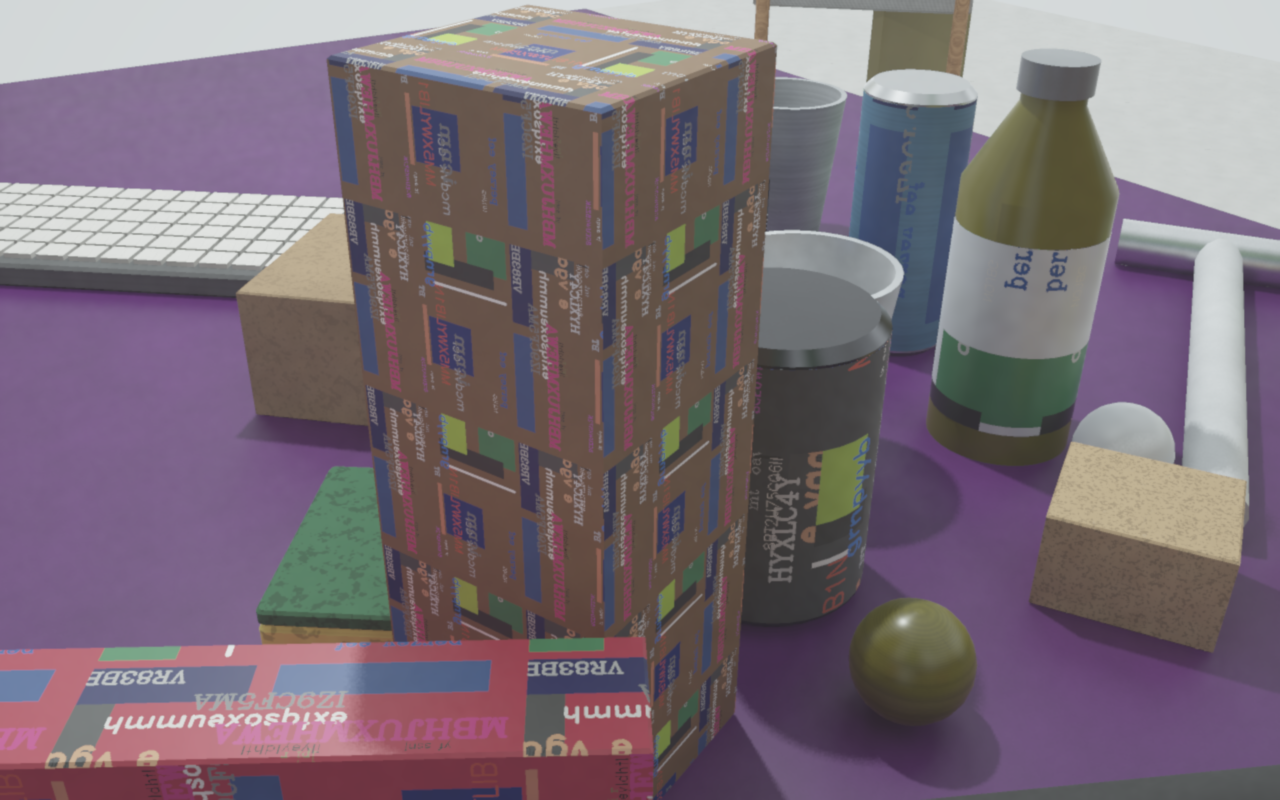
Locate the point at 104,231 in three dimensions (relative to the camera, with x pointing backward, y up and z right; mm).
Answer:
(-712, 99, -314)

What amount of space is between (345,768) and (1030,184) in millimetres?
347

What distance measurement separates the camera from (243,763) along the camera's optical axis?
0.808 feet

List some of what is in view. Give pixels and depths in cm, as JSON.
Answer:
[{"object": "box", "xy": [1141, 545], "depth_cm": 41.4}]

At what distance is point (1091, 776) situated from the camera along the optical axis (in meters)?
0.371

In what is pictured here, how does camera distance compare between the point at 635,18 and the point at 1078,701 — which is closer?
the point at 1078,701

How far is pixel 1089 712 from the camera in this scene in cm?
39.5

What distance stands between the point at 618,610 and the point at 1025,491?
26.6 cm

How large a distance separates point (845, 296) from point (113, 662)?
25.3 centimetres

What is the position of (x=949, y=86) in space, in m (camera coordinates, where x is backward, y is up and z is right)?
(-0.565, 0.146, 0.144)

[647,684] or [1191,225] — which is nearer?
[647,684]

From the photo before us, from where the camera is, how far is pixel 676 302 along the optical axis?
11.14 inches

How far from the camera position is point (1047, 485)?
514mm

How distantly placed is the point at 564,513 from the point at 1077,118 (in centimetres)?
29.4

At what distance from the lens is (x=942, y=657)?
36.8 centimetres

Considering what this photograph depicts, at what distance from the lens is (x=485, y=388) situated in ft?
0.944

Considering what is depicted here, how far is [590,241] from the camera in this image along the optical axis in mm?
251

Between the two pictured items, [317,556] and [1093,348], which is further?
[1093,348]
